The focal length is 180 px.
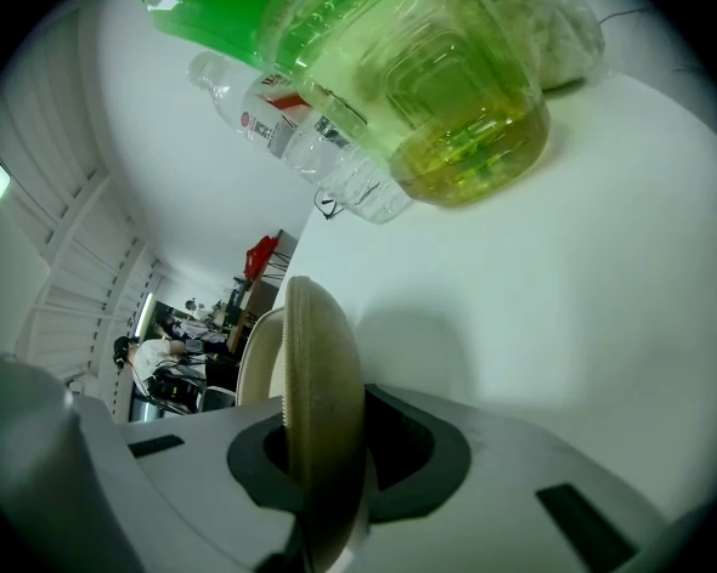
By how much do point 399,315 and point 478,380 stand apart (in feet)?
0.215

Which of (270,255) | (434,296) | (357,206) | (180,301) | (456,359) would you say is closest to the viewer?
(456,359)

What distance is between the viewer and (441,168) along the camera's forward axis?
0.307 ft

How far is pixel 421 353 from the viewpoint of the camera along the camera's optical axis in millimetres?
102

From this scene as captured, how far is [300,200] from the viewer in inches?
44.13

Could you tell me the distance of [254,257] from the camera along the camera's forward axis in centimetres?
137.0

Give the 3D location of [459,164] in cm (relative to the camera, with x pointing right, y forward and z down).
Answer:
(5.8, 8.8, -7.1)

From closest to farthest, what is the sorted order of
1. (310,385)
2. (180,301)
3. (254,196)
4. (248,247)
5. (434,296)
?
(310,385), (434,296), (254,196), (248,247), (180,301)

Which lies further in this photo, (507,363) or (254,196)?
(254,196)

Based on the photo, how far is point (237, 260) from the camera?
2027 mm

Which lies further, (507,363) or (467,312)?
(467,312)

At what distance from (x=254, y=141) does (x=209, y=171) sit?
53.68 inches

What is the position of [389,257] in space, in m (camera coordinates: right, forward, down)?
(0.027, 0.159, -0.025)

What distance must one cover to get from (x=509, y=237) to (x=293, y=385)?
12.9 centimetres

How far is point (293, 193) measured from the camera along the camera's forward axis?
106.7cm

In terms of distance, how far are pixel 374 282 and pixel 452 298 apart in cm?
7.4

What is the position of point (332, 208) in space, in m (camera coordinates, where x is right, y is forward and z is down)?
(-0.052, 0.354, -0.159)

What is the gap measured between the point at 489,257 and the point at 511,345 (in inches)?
1.93

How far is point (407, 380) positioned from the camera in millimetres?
101

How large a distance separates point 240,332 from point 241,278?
187.7 cm

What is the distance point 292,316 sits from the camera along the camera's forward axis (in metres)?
0.073

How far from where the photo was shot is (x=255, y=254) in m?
1.373

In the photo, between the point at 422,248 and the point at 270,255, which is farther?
the point at 270,255
